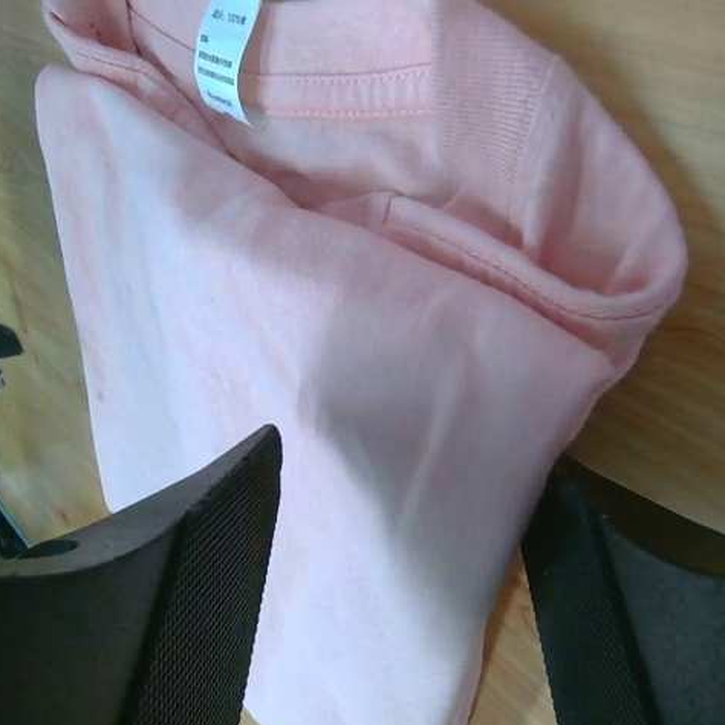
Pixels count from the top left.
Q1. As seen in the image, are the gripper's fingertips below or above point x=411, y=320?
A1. below

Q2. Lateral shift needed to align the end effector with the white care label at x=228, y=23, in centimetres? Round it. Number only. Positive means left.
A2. +5

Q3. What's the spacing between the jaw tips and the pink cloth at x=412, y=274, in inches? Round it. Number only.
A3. 2

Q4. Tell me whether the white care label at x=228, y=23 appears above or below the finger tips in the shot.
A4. above

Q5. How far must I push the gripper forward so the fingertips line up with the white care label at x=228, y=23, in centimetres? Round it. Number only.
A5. 9

